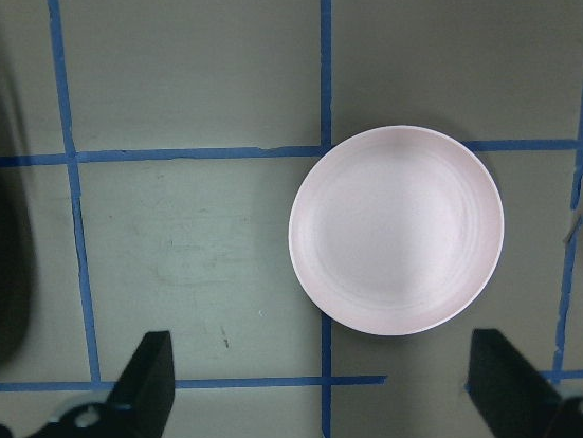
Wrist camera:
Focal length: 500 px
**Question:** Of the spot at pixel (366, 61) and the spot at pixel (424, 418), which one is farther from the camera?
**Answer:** The spot at pixel (424, 418).

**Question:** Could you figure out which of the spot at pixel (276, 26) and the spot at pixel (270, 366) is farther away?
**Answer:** The spot at pixel (270, 366).

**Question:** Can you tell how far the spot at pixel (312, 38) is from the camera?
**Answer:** 44.2 centimeters.

